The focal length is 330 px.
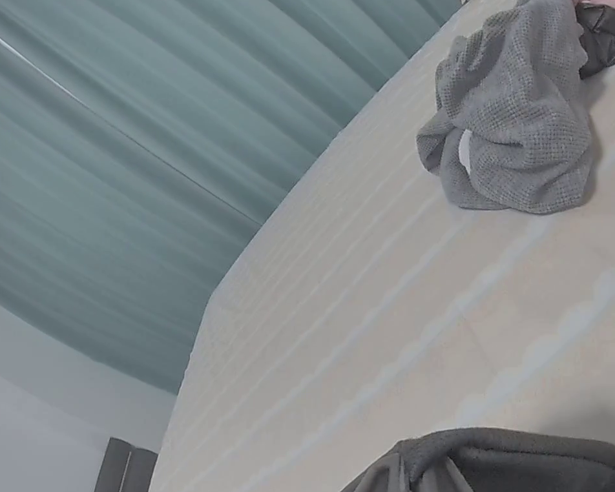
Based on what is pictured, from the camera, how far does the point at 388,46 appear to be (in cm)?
127.7

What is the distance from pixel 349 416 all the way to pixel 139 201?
1.674 metres

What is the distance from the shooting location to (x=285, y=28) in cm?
126.9

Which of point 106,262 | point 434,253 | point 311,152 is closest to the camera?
point 434,253

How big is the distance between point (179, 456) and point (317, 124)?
1.295 m

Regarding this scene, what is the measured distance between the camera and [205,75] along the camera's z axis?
4.488 ft

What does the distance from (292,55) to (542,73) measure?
132.9 centimetres

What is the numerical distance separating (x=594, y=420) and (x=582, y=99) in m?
0.275

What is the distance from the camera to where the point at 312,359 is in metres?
0.380

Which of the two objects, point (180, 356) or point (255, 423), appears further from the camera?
point (180, 356)

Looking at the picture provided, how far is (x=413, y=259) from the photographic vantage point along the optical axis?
31.3cm

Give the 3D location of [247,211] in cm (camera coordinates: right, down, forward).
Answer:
(-28.9, -16.6, 165.9)

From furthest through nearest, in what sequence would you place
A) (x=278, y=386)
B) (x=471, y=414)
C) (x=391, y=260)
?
1. (x=278, y=386)
2. (x=391, y=260)
3. (x=471, y=414)

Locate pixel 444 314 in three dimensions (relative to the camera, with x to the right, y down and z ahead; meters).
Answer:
(0.102, 0.052, 0.235)

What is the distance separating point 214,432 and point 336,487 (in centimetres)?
39.0

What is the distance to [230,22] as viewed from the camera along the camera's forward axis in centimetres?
126.4

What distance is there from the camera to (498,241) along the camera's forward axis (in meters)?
0.227

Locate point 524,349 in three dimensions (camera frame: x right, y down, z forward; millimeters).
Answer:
(124, 60, 161)

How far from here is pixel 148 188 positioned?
5.303 feet

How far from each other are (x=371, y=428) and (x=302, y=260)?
1.358 ft

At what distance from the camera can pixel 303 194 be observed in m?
1.036

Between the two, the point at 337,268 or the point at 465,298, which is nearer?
the point at 465,298

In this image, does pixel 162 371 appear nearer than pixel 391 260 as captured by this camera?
No
